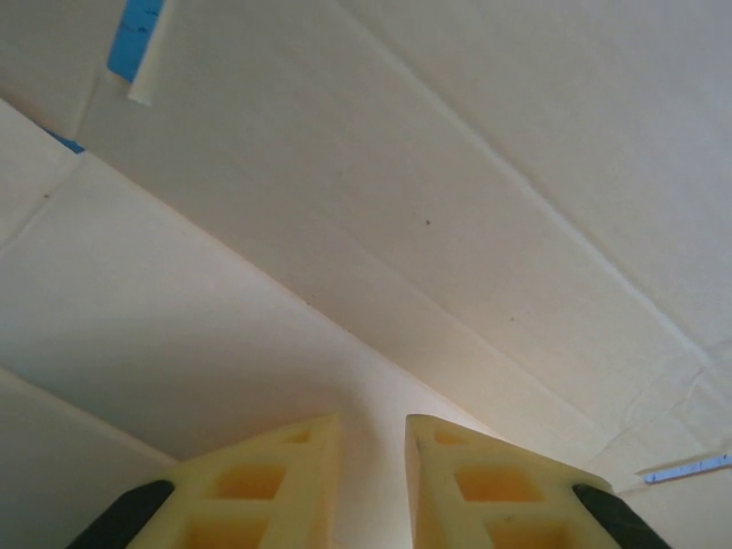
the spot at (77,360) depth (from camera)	0.076 metres
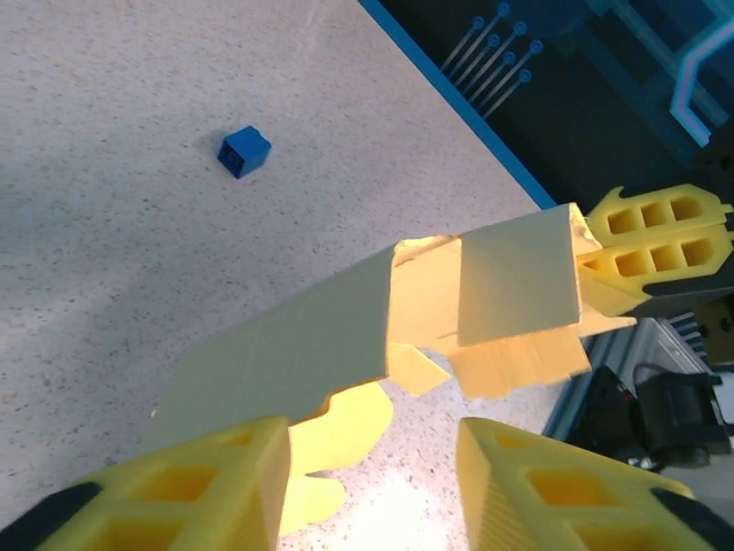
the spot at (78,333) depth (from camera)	0.332 metres
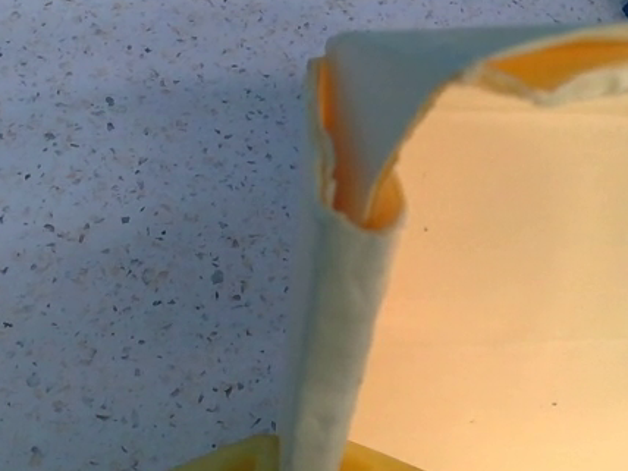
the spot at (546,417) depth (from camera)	0.115 metres
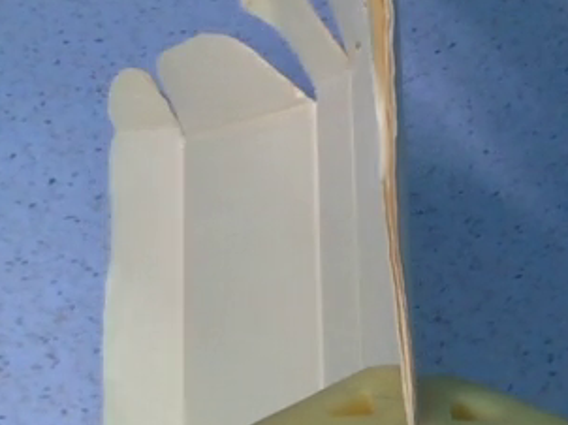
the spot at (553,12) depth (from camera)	0.462 metres
